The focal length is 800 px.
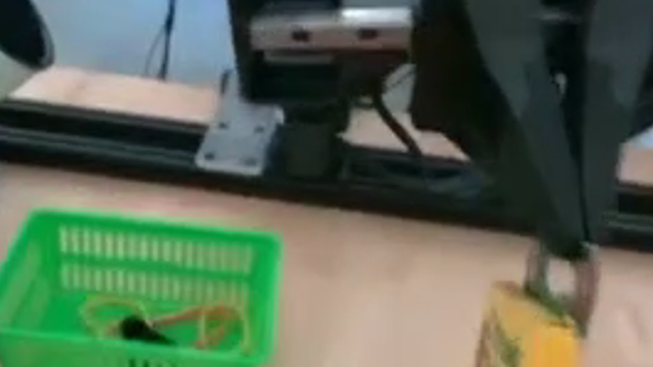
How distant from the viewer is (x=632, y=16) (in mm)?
220

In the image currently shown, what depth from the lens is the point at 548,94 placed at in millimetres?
213

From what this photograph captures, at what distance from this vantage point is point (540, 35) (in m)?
0.220

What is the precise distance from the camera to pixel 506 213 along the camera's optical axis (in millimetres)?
611

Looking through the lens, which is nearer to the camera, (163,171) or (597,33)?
(597,33)

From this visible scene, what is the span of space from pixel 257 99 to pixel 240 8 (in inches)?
1.37

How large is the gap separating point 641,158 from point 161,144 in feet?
1.372

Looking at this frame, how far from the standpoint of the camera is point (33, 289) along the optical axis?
45.5 cm

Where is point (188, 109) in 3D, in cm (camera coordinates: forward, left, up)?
(71.1, 12.4, 6.4)

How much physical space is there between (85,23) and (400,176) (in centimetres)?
265.0

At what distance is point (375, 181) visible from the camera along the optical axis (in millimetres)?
623

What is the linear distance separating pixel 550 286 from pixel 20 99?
1.887 ft

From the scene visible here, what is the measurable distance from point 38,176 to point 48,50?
129mm

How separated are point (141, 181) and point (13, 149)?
10.5 centimetres

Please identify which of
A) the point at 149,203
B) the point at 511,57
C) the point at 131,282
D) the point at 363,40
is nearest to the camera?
the point at 511,57

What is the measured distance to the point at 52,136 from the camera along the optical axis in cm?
62.3

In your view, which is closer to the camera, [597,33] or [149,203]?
[597,33]

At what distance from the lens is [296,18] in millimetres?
247

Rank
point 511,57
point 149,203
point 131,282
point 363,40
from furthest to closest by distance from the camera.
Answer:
point 149,203
point 131,282
point 363,40
point 511,57

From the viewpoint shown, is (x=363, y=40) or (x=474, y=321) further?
(x=474, y=321)

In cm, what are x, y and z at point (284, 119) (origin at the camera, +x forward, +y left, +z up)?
(61.8, 3.4, 4.7)

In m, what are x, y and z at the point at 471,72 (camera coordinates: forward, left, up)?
(0.232, -0.040, 0.030)

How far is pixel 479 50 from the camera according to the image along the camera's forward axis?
0.221 meters
